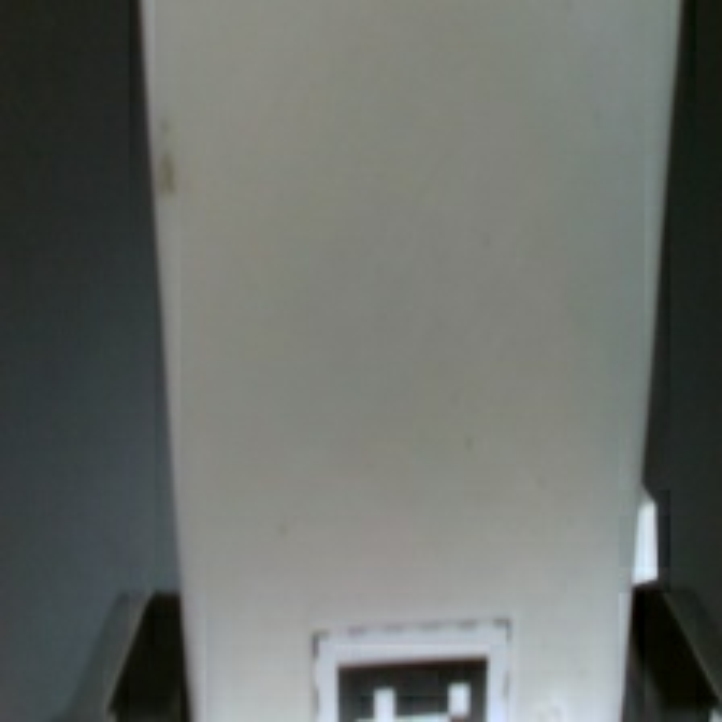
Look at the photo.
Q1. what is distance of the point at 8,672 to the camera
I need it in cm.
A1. Somewhere near 26.9 centimeters.

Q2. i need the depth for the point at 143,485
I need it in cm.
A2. Looks like 24.9 centimeters.

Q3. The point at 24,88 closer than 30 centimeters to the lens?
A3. yes

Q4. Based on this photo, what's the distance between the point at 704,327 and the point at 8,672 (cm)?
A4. They're about 36.1 centimeters apart.

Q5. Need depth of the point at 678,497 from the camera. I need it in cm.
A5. It's about 24.6 centimeters away.

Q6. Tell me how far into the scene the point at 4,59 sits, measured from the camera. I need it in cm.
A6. That's 21.8 centimeters.

